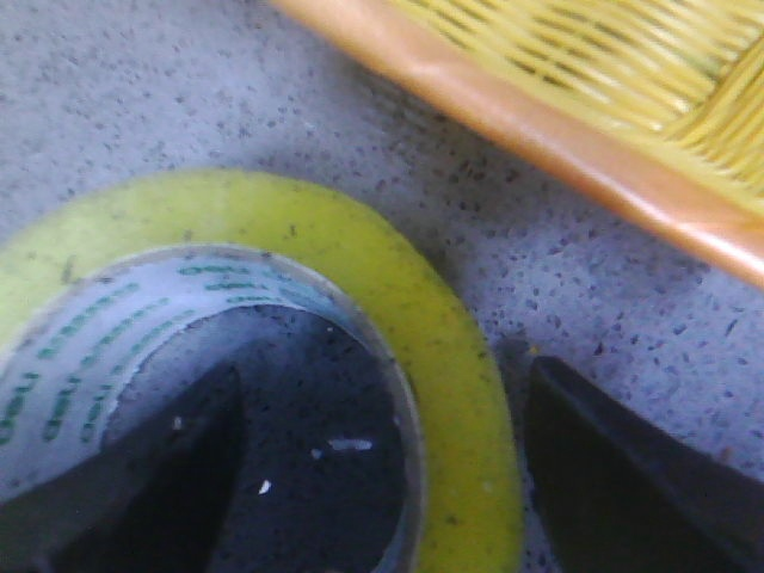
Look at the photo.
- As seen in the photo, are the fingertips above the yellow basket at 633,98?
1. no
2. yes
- 1.
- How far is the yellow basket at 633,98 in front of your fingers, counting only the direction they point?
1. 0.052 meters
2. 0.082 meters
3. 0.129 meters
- 1.
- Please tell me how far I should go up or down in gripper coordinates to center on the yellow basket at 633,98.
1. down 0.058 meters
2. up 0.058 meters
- 2.
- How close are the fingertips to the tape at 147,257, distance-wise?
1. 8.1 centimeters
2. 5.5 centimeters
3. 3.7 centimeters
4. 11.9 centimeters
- 2.
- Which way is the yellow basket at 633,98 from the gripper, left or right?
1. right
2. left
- 1.
